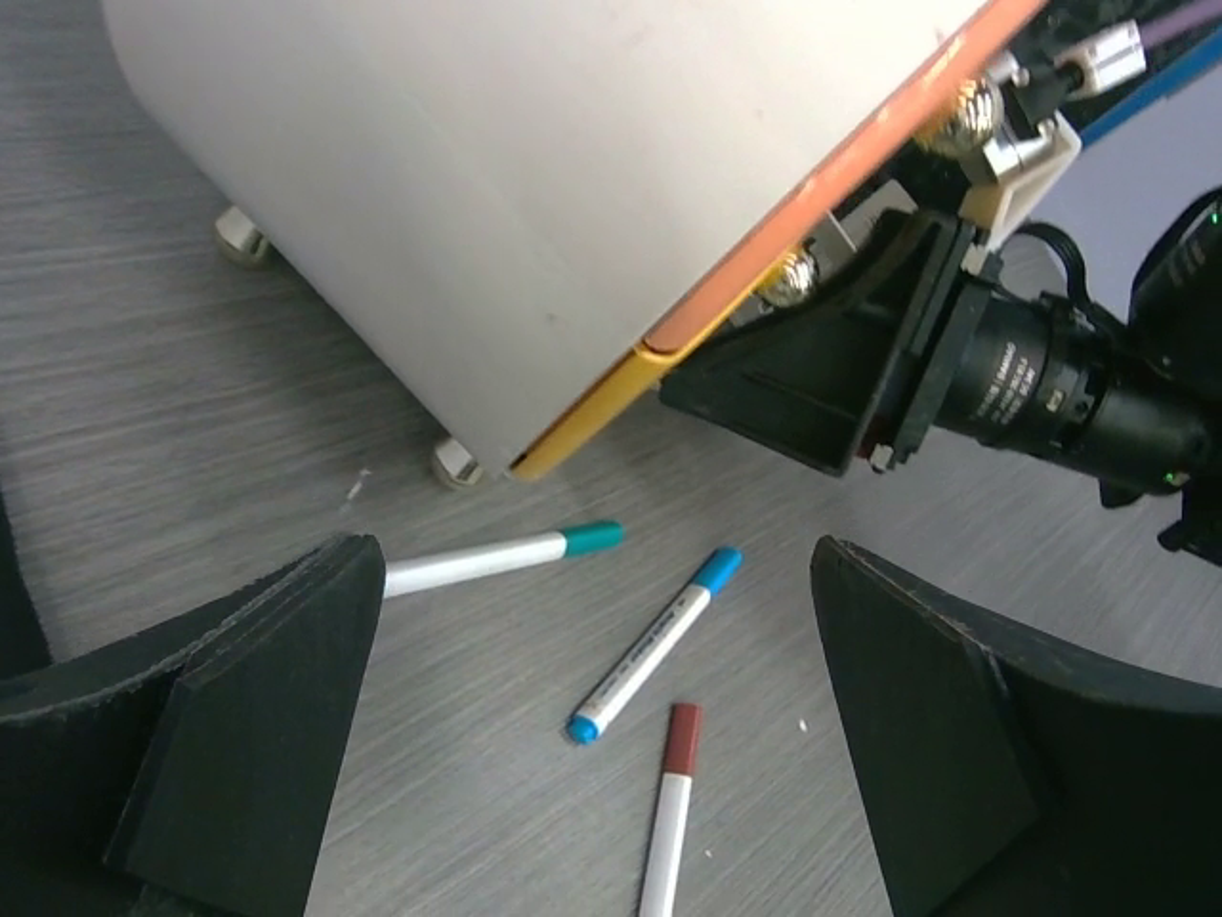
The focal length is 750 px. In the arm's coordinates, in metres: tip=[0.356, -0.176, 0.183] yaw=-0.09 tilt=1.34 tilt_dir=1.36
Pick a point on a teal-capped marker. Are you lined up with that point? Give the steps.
Teal-capped marker: pixel (461, 564)
Going straight down, the gripper lands at: (395, 677)
Gap right in the picture ≈ 0.019 m
Gap up in the picture ≈ 0.045 m
Picture right, in the arm's axes = (cos(yaw), sin(yaw)) = (cos(-0.09), sin(-0.09)) = (0.996, -0.090)
Picture up, in the arm's axes = (-sin(yaw), cos(yaw)) = (0.090, 0.996)
Move = gap right × picture right + gap up × picture up = 0.019 × (0.996, -0.090) + 0.045 × (0.090, 0.996) = (0.023, 0.043) m
Target = tip + move = (0.356, -0.176) + (0.023, 0.043) = (0.379, -0.133) m
Length of the move = √(0.023² + 0.043²) = 0.049 m
Lined up (within 0.02 m)? 0.049 ≥ 0.02, so no
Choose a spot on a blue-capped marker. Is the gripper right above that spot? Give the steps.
Blue-capped marker: pixel (587, 725)
Going straight down, the gripper lands at: (395, 677)
Gap right in the picture ≈ 0.078 m
Gap up in the picture ≈ -0.014 m
Picture right, in the arm's axes = (cos(yaw), sin(yaw)) = (cos(-0.09), sin(-0.09)) = (0.996, -0.090)
Picture up, in the arm's axes = (-sin(yaw), cos(yaw)) = (0.090, 0.996)
Move = gap right × picture right + gap up × picture up = 0.078 × (0.996, -0.090) + (-0.014) × (0.090, 0.996) = (0.076, -0.021) m
Target = tip + move = (0.356, -0.176) + (0.076, -0.021) = (0.432, -0.197) m
Length of the move = √(0.076² + (-0.021)²) = 0.079 m
Lined up (within 0.02 m)? 0.079 ≥ 0.02, so no
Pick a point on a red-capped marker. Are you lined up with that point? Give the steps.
Red-capped marker: pixel (659, 887)
Going straight down, the gripper lands at: (395, 677)
Gap right in the picture ≈ 0.113 m
Gap up in the picture ≈ -0.074 m
Picture right, in the arm's axes = (cos(yaw), sin(yaw)) = (cos(-0.09), sin(-0.09)) = (0.996, -0.090)
Picture up, in the arm's axes = (-sin(yaw), cos(yaw)) = (0.090, 0.996)
Move = gap right × picture right + gap up × picture up = 0.113 × (0.996, -0.090) + (-0.074) × (0.090, 0.996) = (0.106, -0.084) m
Target = tip + move = (0.356, -0.176) + (0.106, -0.084) = (0.462, -0.260) m
Length of the move = √(0.106² + (-0.084)²) = 0.135 m
Lined up (within 0.02 m)? 0.135 ≥ 0.02, so no
